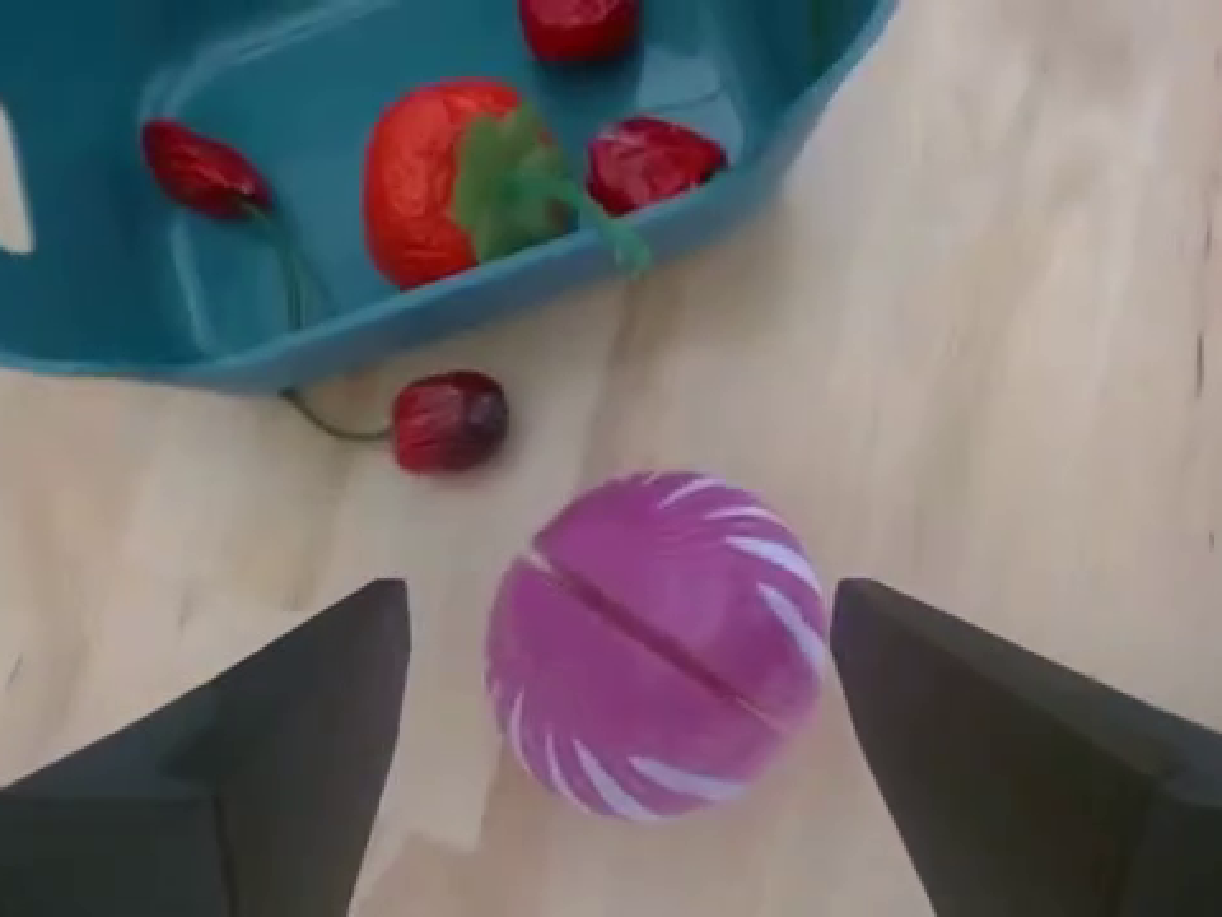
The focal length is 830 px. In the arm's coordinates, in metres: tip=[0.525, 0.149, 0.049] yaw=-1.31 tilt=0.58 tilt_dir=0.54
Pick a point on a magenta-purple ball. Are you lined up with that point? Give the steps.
Magenta-purple ball: pixel (663, 645)
Going straight down, the gripper lands at: (641, 605)
Offset right in the picture ≈ 0.004 m
Offset up in the picture ≈ -0.005 m
Picture right, in the arm's axes = (cos(yaw), sin(yaw)) = (cos(-1.31), sin(-1.31)) = (0.258, -0.966)
Picture up, in the arm's axes = (-sin(yaw), cos(yaw)) = (0.966, 0.258)
Move = offset right × picture right + offset up × picture up = 0.004 × (0.258, -0.966) + (-0.005) × (0.966, 0.258) = (-0.004, -0.005) m
Goal = tip + move = (0.525, 0.149) + (-0.004, -0.005) = (0.521, 0.144) m
Length of the move = √((-0.004)² + (-0.005)²) = 0.006 m
Lined up (within 0.02 m)? 0.006 < 0.02, so yes
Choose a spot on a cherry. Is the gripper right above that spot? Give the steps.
Cherry: pixel (449, 421)
Going straight down, the gripper lands at: (641, 605)
Offset right in the picture ≈ -0.036 m
Offset up in the picture ≈ 0.035 m
Picture right, in the arm's axes = (cos(yaw), sin(yaw)) = (cos(-1.31), sin(-1.31)) = (0.258, -0.966)
Picture up, in the arm's axes = (-sin(yaw), cos(yaw)) = (0.966, 0.258)
Move = offset right × picture right + offset up × picture up = -0.036 × (0.258, -0.966) + 0.035 × (0.966, 0.258) = (0.025, 0.044) m
Goal = tip + move = (0.525, 0.149) + (0.025, 0.044) = (0.550, 0.193) m
Length of the move = √(0.025² + 0.044²) = 0.051 m
Lined up (within 0.02 m)? 0.051 ≥ 0.02, so no
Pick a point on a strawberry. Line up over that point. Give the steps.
Strawberry: pixel (449, 189)
Going straight down, the gripper lands at: (641, 605)
Offset right in the picture ≈ -0.033 m
Offset up in the picture ≈ 0.073 m
Picture right, in the arm's axes = (cos(yaw), sin(yaw)) = (cos(-1.31), sin(-1.31)) = (0.258, -0.966)
Picture up, in the arm's axes = (-sin(yaw), cos(yaw)) = (0.966, 0.258)
Move = offset right × picture right + offset up × picture up = -0.033 × (0.258, -0.966) + 0.073 × (0.966, 0.258) = (0.062, 0.051) m
Goal = tip + move = (0.525, 0.149) + (0.062, 0.051) = (0.587, 0.200) m
Length of the move = √(0.062² + 0.051²) = 0.080 m
Lined up before moving (within 0.02 m)? 0.080 ≥ 0.02, so no
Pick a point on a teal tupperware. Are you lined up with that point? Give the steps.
Teal tupperware: pixel (314, 149)
Going straight down, the gripper lands at: (641, 605)
Offset right in the picture ≈ -0.074 m
Offset up in the picture ≈ 0.100 m
Picture right, in the arm's axes = (cos(yaw), sin(yaw)) = (cos(-1.31), sin(-1.31)) = (0.258, -0.966)
Picture up, in the arm's axes = (-sin(yaw), cos(yaw)) = (0.966, 0.258)
Move = offset right × picture right + offset up × picture up = -0.074 × (0.258, -0.966) + 0.100 × (0.966, 0.258) = (0.078, 0.097) m
Goal = tip + move = (0.525, 0.149) + (0.078, 0.097) = (0.603, 0.246) m
Length of the move = √(0.078² + 0.097²) = 0.124 m
Lined up (within 0.02 m)? 0.124 ≥ 0.02, so no
